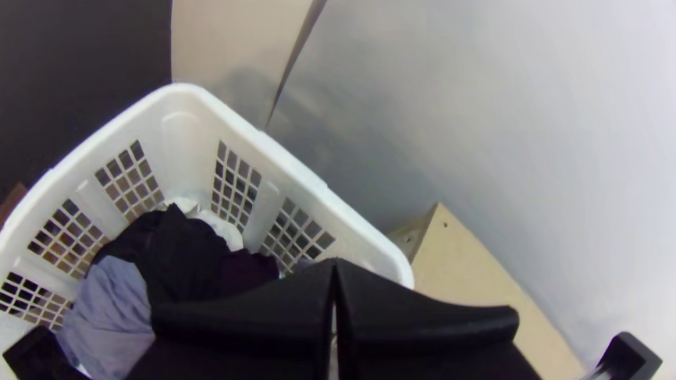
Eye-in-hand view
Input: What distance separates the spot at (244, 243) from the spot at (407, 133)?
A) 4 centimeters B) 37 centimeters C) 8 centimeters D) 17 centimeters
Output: B
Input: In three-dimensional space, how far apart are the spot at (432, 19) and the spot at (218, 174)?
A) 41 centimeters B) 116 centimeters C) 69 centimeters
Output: A
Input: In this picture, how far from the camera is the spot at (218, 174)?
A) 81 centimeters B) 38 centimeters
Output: B
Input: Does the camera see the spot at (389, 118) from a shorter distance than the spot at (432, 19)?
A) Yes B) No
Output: B
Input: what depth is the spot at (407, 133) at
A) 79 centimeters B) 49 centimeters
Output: B
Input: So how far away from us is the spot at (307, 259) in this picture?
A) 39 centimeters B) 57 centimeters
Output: A
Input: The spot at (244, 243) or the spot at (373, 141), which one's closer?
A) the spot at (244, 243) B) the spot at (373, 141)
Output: A
